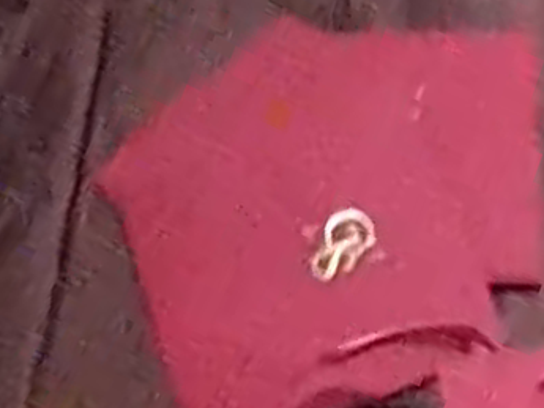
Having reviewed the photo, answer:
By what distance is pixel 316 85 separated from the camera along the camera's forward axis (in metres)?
0.561

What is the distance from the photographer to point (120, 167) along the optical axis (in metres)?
0.569

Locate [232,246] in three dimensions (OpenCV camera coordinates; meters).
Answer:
(-0.017, 0.019, 0.508)

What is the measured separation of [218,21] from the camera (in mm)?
616

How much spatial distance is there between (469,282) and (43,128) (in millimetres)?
239

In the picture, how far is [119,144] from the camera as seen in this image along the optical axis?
0.582 meters

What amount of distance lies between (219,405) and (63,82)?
0.218 meters

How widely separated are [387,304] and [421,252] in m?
0.028

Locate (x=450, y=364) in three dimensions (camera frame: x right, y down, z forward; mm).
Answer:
(62, 56, 394)

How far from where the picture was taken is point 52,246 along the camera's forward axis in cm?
56.4

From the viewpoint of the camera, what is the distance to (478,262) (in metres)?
0.493

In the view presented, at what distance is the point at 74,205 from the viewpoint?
57.1 cm

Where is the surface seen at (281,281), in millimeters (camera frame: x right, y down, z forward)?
(5, 33, 496)

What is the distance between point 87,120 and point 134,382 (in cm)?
16.2

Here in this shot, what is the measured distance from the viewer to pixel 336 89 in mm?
557

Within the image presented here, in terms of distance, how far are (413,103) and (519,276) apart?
10.5 centimetres

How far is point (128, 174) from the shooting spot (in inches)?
22.17
